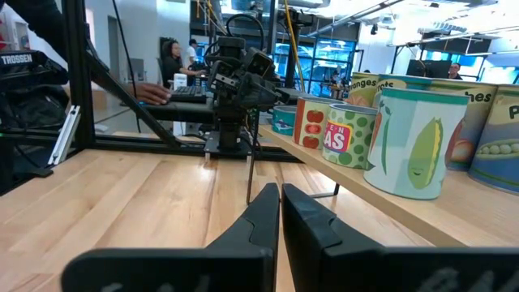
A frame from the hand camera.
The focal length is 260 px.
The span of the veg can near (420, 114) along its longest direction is 85 mm.
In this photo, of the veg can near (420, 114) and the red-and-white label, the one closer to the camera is the veg can.
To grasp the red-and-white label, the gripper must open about 29 mm.
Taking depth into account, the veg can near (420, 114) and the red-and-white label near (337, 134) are 88 mm apart.
